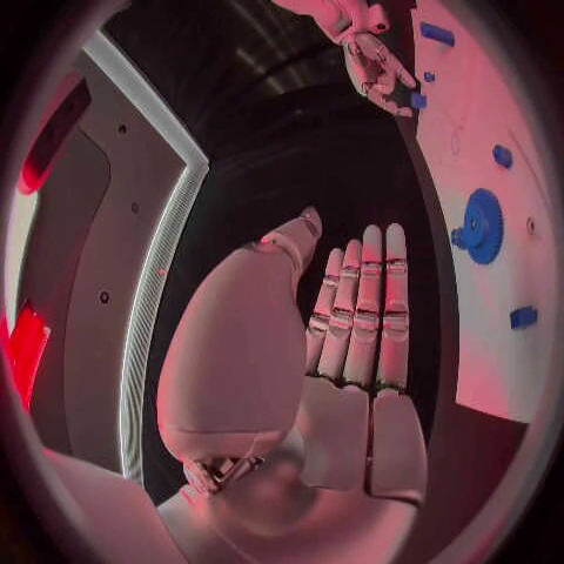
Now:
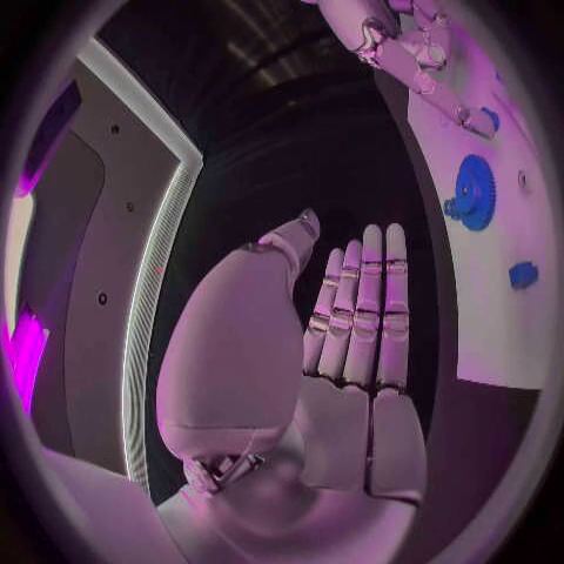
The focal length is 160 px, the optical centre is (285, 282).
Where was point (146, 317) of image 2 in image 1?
[147, 319]
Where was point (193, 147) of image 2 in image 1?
[199, 151]
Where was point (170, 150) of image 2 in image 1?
[176, 153]
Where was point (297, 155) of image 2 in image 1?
[303, 164]
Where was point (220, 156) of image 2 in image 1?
[226, 162]
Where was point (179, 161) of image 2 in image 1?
[184, 165]
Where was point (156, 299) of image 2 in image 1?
[158, 301]
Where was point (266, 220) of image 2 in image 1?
[270, 228]
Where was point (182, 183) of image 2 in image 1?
[187, 188]
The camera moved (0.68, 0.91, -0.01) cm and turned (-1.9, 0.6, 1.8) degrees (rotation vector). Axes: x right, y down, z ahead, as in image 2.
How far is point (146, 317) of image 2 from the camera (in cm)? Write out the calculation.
Same point in image 1: (147, 319)
Lens distortion: too large to triangulate
Depth by eye ≈ 96.4 cm
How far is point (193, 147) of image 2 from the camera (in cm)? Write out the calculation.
Same point in image 1: (199, 151)
Lens distortion: too large to triangulate
Depth by eye ≈ 124.4 cm
